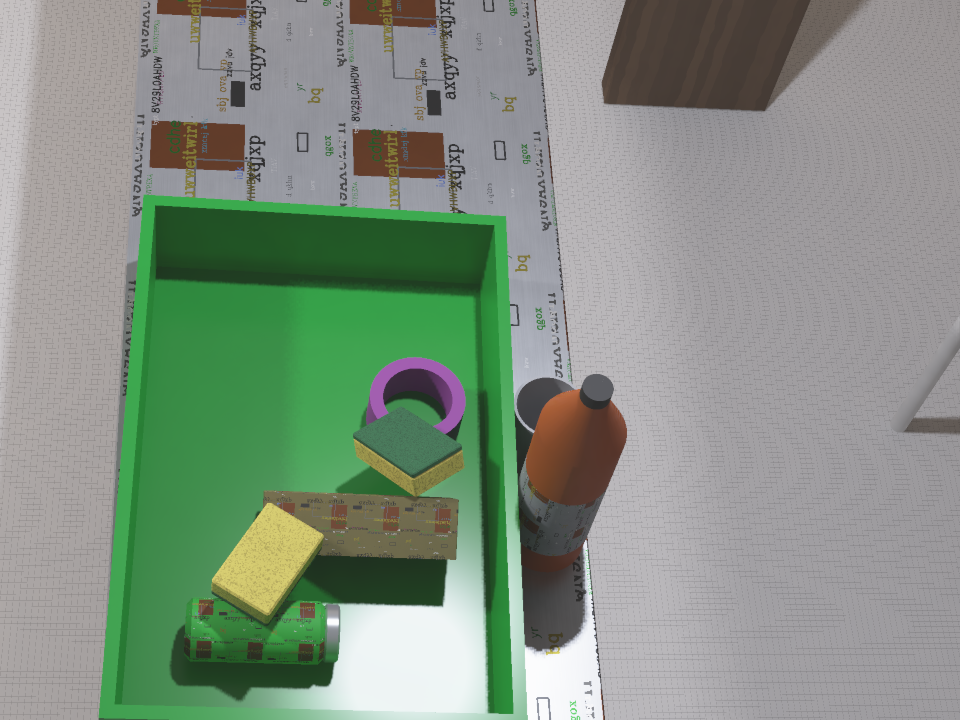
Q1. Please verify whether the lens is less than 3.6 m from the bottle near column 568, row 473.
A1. Yep.

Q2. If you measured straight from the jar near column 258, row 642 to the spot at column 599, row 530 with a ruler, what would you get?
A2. 1.12 m.

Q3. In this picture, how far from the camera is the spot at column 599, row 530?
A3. 2.86 m.

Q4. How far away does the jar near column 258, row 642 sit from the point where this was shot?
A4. 1.82 m.

